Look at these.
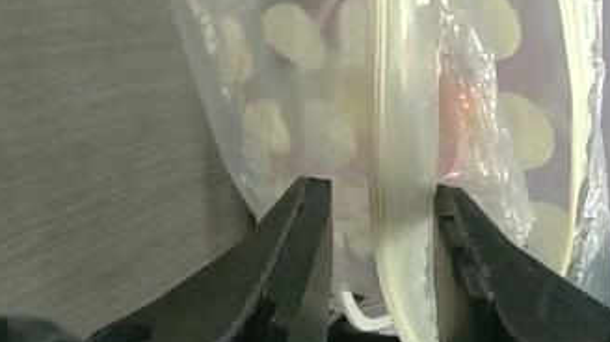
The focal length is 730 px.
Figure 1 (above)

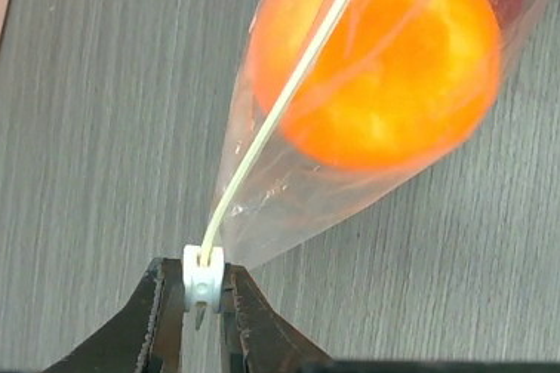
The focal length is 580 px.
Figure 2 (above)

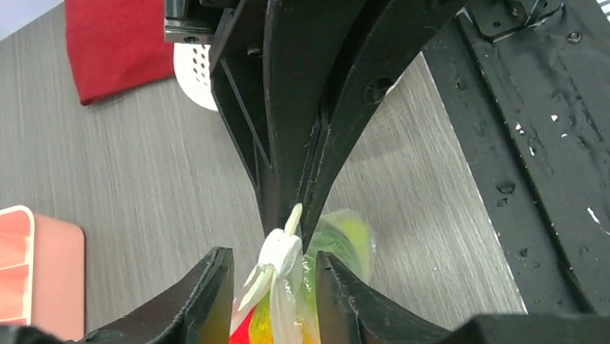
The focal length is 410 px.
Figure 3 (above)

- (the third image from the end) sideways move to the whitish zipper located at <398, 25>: Right: 0.4 cm.
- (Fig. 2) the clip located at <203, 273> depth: 13.4 cm.
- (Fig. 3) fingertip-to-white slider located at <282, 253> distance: 0.9 cm.
